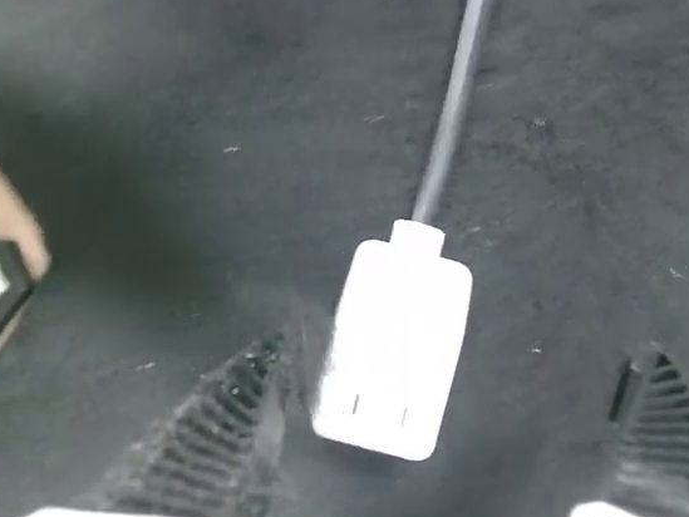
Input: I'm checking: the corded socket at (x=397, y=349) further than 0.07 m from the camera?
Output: Yes.
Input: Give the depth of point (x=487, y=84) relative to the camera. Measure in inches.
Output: Close to 5.9 in.
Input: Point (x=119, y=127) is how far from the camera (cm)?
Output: That's 14.6 cm.
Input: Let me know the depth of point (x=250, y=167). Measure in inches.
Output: The depth is 5.8 in.
